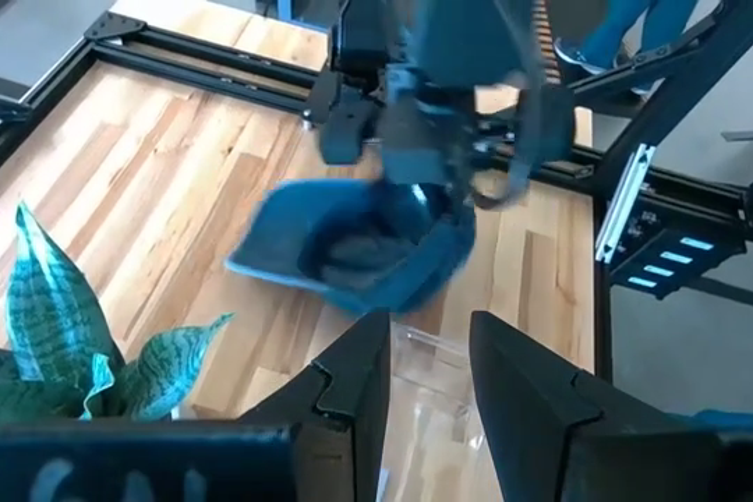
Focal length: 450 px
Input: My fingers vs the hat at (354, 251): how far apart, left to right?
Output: 60 mm left
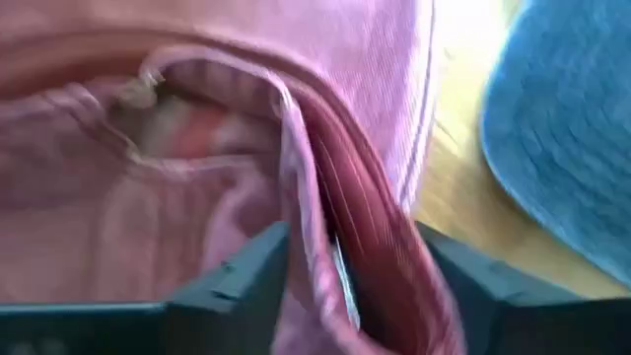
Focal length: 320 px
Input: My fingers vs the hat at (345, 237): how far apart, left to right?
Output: 2 mm left
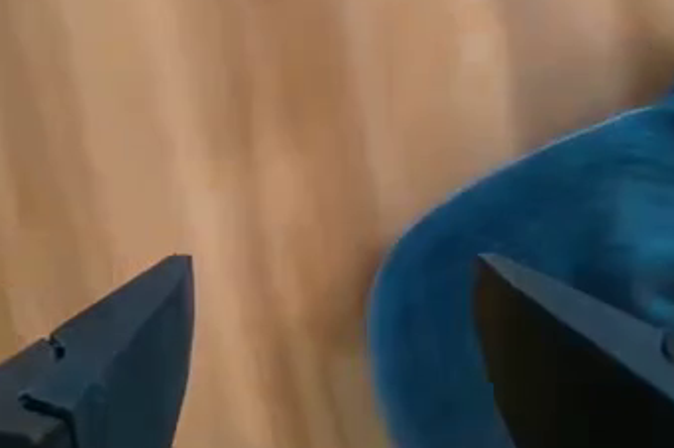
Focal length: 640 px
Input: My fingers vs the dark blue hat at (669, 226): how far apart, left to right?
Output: 112 mm right
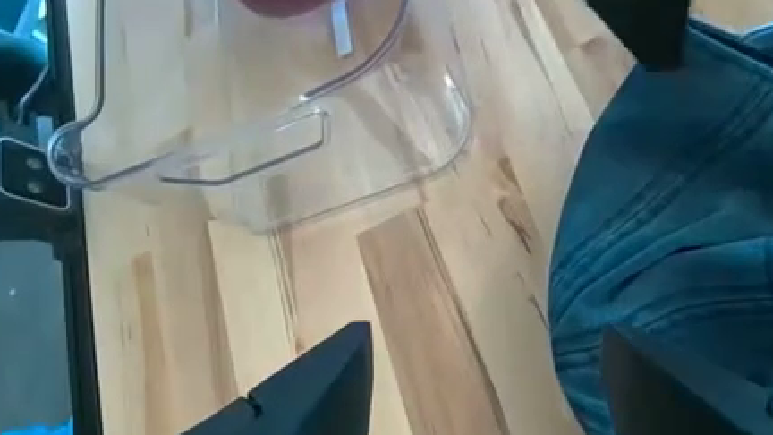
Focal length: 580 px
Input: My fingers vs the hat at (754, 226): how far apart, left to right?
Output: 107 mm right
